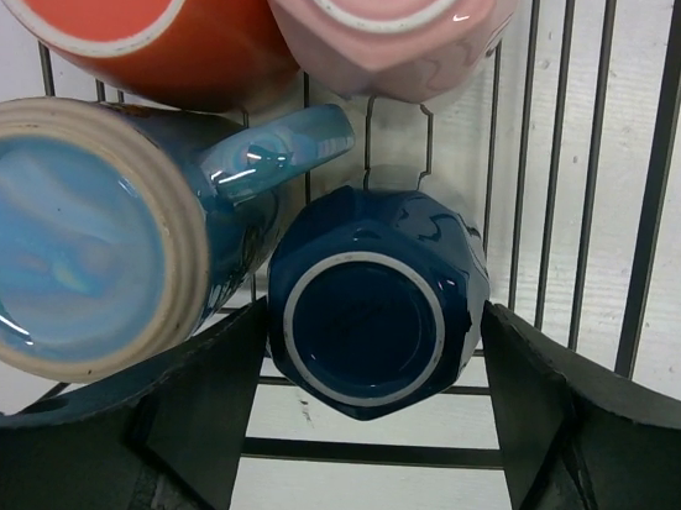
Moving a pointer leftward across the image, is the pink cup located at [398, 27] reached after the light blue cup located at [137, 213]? no
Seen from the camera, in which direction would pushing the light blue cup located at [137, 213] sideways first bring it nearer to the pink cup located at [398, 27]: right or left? right
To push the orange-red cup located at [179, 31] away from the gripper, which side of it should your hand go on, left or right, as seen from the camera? right
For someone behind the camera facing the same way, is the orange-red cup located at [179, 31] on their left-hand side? yes
